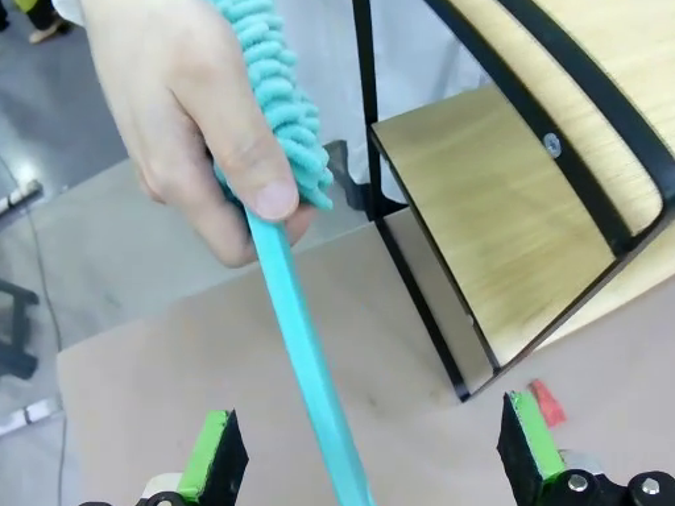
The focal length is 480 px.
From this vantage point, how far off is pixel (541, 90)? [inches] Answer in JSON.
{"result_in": 5.1}
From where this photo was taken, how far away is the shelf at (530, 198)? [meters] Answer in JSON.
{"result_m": 0.312}
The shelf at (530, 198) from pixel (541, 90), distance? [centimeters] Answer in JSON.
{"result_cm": 19.5}
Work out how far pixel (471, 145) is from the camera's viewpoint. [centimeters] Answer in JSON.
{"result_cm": 33.5}
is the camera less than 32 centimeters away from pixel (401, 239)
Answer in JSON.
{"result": false}
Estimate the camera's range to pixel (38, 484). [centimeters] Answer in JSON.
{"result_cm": 126.4}
